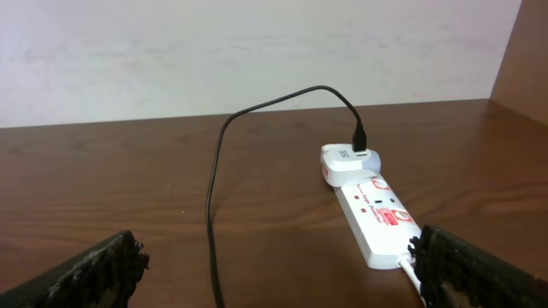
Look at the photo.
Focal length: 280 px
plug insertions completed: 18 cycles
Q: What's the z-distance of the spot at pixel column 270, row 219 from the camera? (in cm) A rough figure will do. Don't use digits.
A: Thirty-three centimetres
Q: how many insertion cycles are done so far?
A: 18 cycles are done.
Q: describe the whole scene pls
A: A dark brown wooden surface fills most of the view, with a pale wall behind it and a brown panel at the right edge. A white power strip with red markings sits right of center, with a white adapter at its far end and a black cable running from that across the surface to the bottom of the view. Black gripper fingers show at the lower left and lower right corners.
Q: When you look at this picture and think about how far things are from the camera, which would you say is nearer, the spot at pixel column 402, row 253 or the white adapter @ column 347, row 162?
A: The spot at pixel column 402, row 253
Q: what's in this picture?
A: A white power strip with a white adapter on its end and a black cable plugged in, lying on a dark brown wooden surface between two black gripper fingers.
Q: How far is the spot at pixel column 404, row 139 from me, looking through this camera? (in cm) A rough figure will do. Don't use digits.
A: Forty-nine centimetres
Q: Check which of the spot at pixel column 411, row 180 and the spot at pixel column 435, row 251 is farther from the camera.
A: The spot at pixel column 411, row 180
